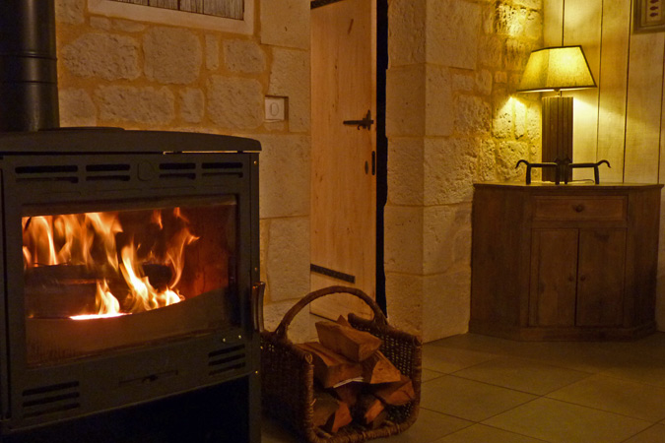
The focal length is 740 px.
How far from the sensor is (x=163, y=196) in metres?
1.85

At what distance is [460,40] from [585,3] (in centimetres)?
90

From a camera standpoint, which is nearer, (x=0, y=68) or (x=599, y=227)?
(x=0, y=68)

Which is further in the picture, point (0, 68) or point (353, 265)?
point (353, 265)

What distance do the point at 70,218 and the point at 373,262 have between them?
91.4 inches

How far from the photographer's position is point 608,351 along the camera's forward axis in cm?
352

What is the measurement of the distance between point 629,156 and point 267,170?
7.08 feet

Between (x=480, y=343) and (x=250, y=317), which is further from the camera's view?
(x=480, y=343)

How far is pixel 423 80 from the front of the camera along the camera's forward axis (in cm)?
353

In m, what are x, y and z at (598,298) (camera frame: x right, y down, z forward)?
(1.33, 0.39, 3.71)

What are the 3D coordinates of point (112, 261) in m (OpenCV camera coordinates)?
(-0.55, 0.10, 1.85)

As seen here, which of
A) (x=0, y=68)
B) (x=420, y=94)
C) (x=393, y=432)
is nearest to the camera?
(x=0, y=68)

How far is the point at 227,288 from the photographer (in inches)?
79.2

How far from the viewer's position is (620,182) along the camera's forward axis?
398cm

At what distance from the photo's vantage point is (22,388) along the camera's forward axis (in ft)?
5.41

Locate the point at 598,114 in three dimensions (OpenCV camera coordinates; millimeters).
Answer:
(1463, -588, 4086)

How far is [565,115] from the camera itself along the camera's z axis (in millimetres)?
3959

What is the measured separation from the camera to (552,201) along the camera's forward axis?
3658 millimetres

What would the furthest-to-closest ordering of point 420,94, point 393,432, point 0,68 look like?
1. point 420,94
2. point 393,432
3. point 0,68

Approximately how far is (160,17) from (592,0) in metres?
2.57

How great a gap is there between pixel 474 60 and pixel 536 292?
1.21 metres

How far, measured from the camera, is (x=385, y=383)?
2506 mm

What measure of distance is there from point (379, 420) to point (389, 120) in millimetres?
1701
